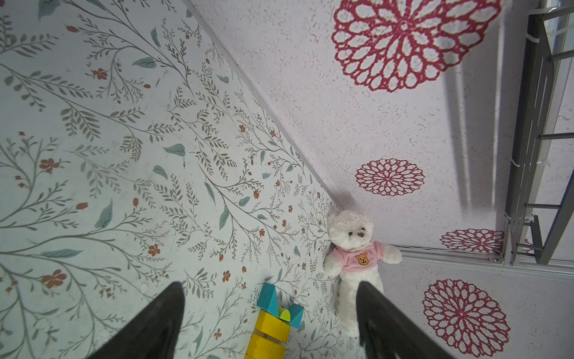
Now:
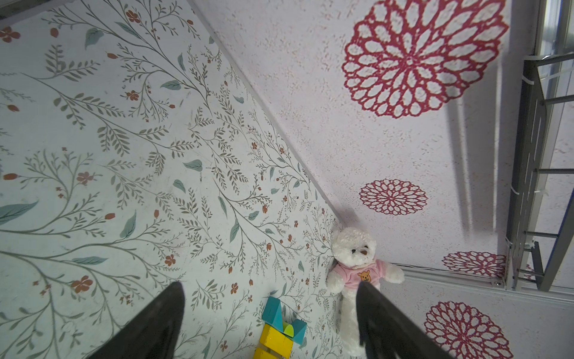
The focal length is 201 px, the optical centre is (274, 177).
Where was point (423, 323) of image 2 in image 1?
[422, 302]
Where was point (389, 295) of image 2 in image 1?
[388, 277]
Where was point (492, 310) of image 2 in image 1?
[490, 285]
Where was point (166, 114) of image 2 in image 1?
[140, 94]
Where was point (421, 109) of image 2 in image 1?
[418, 81]
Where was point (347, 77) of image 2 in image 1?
[338, 49]
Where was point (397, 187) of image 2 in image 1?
[394, 166]
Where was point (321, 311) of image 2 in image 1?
[319, 295]
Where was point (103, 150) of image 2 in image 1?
[69, 135]
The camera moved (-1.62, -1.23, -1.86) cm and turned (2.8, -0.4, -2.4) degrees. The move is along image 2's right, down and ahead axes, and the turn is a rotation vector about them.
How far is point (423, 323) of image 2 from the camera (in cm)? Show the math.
Same point in image 1: (422, 302)
Lens distortion: small, but non-square pixels can throw off triangulation
Estimated depth ≈ 74.9 cm
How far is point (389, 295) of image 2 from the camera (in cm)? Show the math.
Same point in image 1: (388, 277)
Lens distortion: small, but non-square pixels can throw off triangulation
Estimated depth ≈ 85.6 cm
